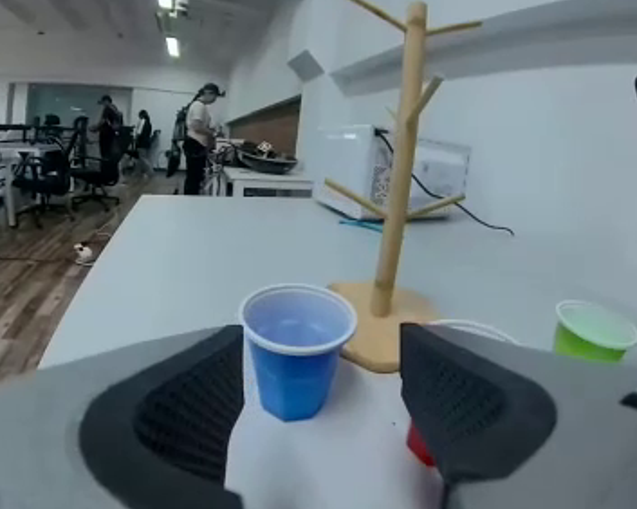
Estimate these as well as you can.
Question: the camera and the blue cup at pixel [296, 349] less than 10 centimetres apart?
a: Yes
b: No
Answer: b

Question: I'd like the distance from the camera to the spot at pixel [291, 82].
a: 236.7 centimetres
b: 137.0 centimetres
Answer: a

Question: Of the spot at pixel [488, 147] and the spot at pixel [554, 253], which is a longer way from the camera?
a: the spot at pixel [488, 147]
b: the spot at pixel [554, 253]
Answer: a

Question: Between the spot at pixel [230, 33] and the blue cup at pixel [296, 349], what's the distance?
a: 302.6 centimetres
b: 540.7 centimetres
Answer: b

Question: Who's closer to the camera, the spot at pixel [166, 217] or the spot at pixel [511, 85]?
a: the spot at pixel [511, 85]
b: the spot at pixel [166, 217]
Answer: b

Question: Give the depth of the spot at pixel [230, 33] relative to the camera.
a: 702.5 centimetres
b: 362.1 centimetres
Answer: b

